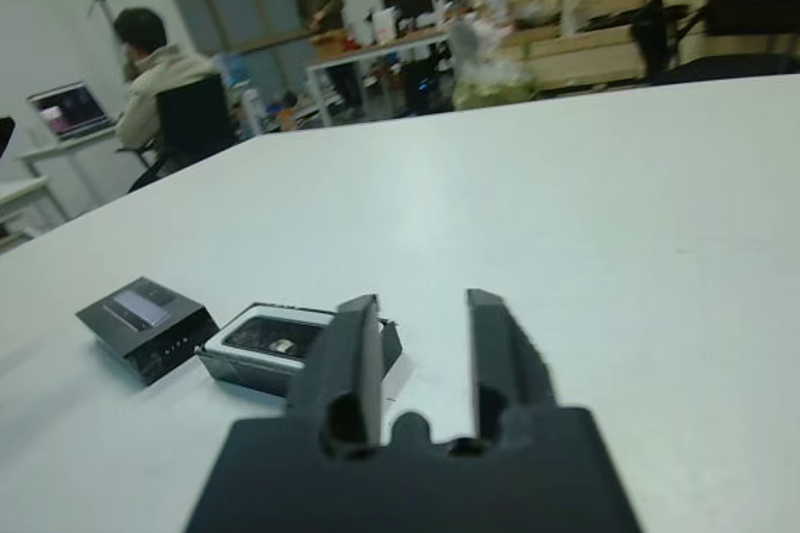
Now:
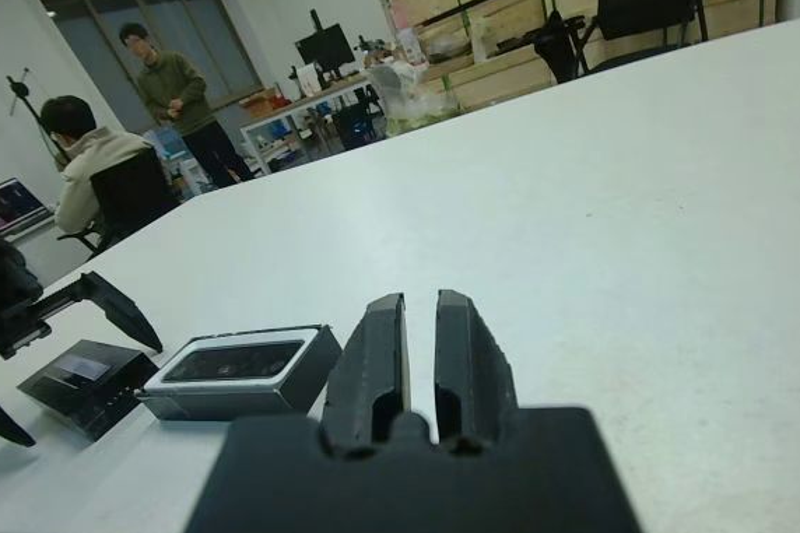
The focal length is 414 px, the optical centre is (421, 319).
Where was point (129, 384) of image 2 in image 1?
[187, 335]
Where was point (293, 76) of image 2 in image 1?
[368, 19]
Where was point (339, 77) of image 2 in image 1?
[415, 28]
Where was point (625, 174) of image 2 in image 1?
[727, 212]
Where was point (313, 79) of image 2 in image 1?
[388, 25]
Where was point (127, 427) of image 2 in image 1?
[181, 377]
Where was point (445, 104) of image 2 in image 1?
[521, 74]
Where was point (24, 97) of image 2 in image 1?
[102, 0]
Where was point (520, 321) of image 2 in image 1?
[595, 360]
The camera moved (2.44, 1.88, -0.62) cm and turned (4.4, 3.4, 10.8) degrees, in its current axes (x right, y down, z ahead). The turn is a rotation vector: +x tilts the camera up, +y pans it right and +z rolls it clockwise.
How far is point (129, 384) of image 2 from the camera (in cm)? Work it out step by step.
In image 1: (187, 335)
Lens distortion: small
Corrected for the turn = (187, 335) rotated by (-4.4, -3.4, -10.8) degrees = (162, 416)
Shift in x = 162 - 129 = 33 px
Pixels from centre = 162 - 421 = -259 px
Depth = (focal length * move right - pixels from centre * move ahead) / shift = (414 * 2.44 - (-259) * (-0.62)) / 33 = (1010.16 - 160.58) / 33 = 849.58 / 33 = 25.7 cm
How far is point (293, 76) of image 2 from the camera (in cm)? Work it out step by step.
In image 1: (368, 19)
Lens distortion: small
Corrected for the turn = (368, 19) rotated by (-4.4, -3.4, -10.8) degrees = (296, 78)
Shift in x = 296 - 293 = 3 px, too small to triangulate
Depth by eye ≈ 333.7 cm
